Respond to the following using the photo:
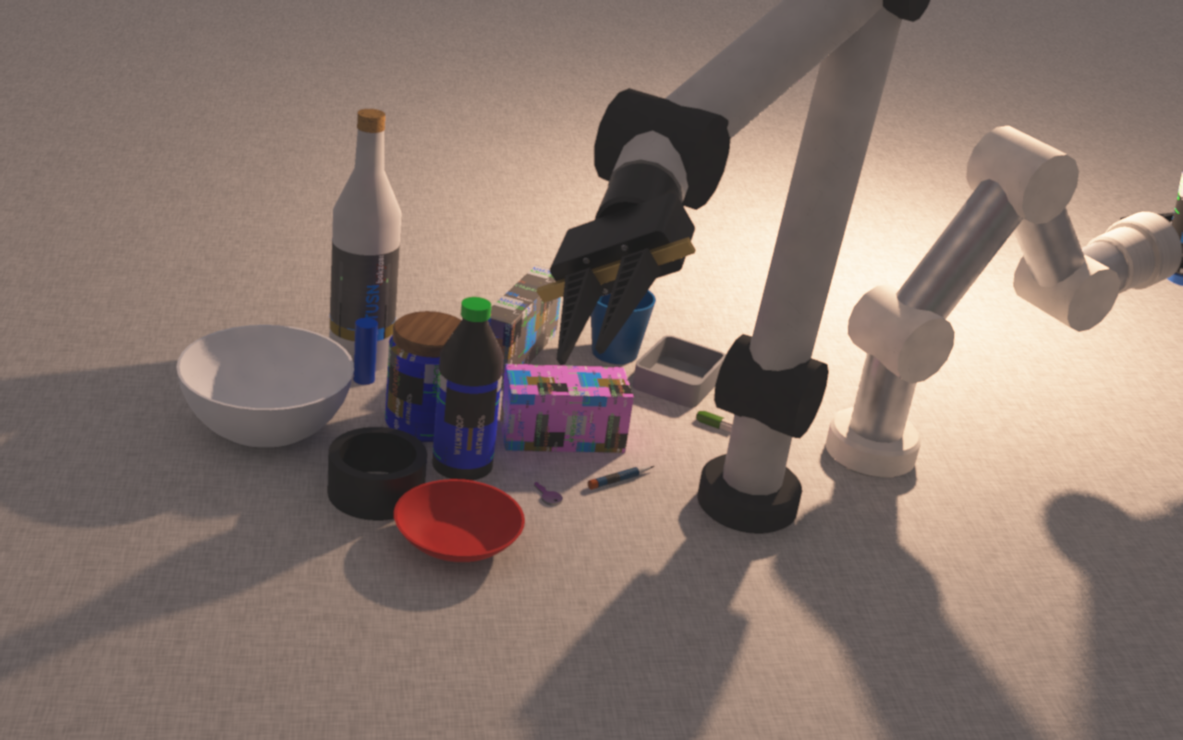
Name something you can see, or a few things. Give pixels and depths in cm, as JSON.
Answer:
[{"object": "box", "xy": [525, 319], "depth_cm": 162.5}]

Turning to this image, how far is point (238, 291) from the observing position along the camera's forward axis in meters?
1.76

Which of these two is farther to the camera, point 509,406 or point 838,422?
point 838,422

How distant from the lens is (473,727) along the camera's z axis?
114.3cm

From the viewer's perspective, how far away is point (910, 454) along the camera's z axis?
1.55m

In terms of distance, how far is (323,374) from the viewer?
1.53 metres

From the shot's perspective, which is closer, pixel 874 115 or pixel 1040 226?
pixel 874 115

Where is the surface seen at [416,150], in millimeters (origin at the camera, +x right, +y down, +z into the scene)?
(-284, -356, 2264)

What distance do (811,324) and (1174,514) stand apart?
1.723 feet

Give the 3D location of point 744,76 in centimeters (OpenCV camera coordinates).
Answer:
(12.9, -24.7, 117.5)

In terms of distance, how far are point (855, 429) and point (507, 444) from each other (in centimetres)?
39.0

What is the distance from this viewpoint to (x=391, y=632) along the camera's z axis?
1233mm

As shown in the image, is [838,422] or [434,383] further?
[838,422]

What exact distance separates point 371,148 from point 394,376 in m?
0.25

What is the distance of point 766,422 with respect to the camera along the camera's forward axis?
1382 mm

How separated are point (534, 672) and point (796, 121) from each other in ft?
5.41

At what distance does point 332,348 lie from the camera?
4.997ft

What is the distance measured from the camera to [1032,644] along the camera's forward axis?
4.348ft
